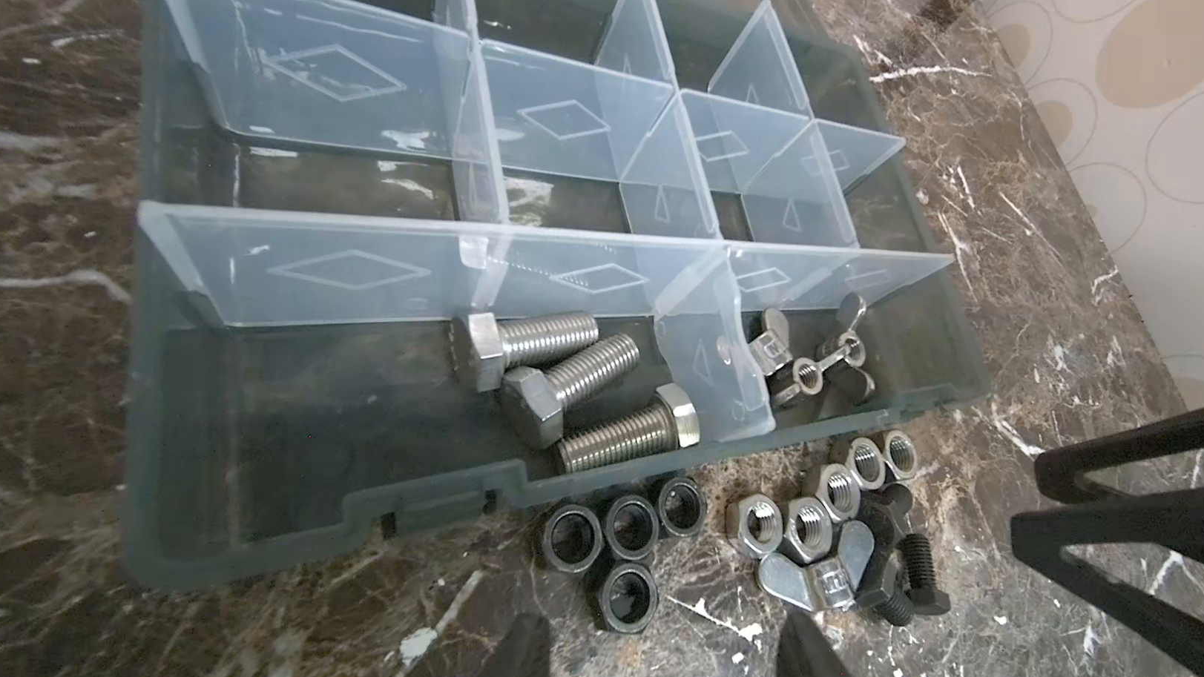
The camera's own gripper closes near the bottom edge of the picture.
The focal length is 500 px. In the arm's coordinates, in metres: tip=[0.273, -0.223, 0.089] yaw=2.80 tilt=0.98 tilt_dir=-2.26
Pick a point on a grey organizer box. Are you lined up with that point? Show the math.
Grey organizer box: at (329, 75)
Going straight down, the gripper lands at: (541, 631)
Gap right in the image ≈ -0.090 m
Gap up in the image ≈ 0.145 m
Image right, in the arm's axes = (cos(yaw), sin(yaw)) = (cos(2.80), sin(2.80)) = (-0.942, 0.335)
Image up, in the arm's axes = (-sin(yaw), cos(yaw)) = (-0.335, -0.942)
Move = gap right · image right + gap up · image up = -0.090 · (-0.942, 0.335) + 0.145 · (-0.335, -0.942) = (0.036, -0.167) m
New position = tip + move = (0.273, -0.223) + (0.036, -0.167) = (0.309, -0.390) m
Length of the move = √(0.036² + (-0.167)²) = 0.171 m
Lined up (within 0.02 m)? 0.171 ≥ 0.02, so no
